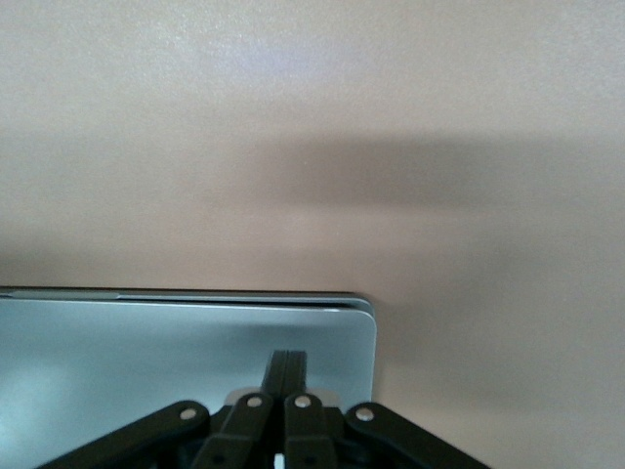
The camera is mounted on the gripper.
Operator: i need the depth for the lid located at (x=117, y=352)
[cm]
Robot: Roughly 19.3 centimeters from the viewpoint.
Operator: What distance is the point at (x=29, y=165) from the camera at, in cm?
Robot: I'd estimate 17.1 centimeters.
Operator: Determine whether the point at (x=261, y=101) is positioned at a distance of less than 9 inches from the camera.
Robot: Yes.
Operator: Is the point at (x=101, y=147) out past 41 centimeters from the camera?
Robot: No.
